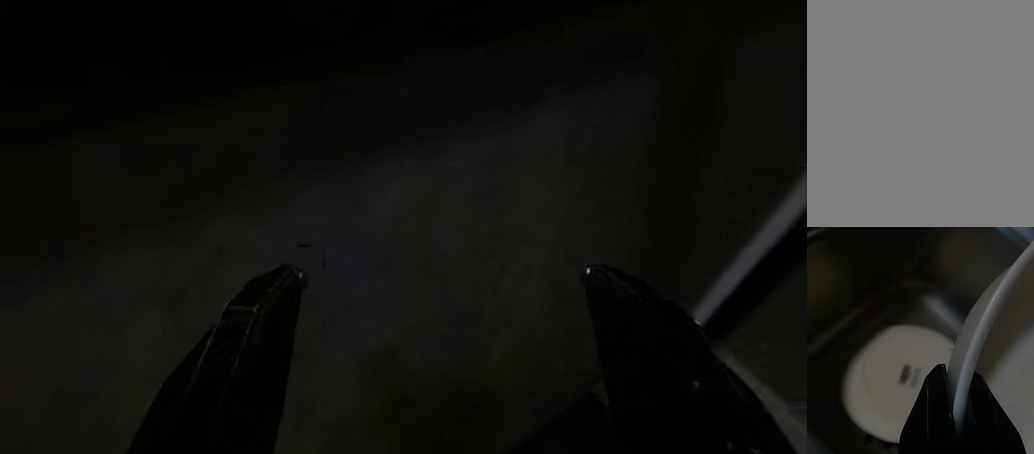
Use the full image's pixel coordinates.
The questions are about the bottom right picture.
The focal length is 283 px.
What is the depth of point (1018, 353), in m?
0.128
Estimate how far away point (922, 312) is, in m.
0.459
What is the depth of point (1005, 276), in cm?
7.5
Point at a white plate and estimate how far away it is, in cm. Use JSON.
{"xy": [890, 378], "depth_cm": 35.3}
